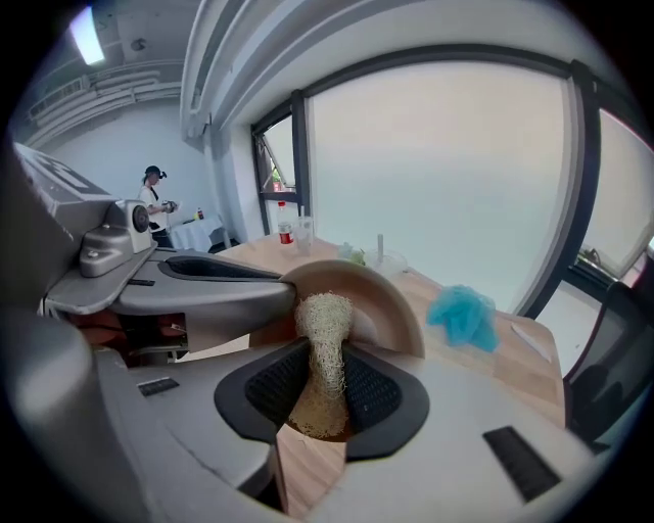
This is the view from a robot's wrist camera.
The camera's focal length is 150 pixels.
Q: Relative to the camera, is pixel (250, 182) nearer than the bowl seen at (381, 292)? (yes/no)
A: no
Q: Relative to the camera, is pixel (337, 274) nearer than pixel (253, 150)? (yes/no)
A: yes
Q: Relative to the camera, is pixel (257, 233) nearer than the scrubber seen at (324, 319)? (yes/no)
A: no
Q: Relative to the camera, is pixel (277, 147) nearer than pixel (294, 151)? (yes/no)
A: no
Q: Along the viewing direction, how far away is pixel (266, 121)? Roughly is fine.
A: 113 centimetres
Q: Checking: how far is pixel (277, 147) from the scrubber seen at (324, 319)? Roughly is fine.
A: 179 centimetres
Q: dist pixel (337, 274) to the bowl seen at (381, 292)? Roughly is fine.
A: 3 centimetres
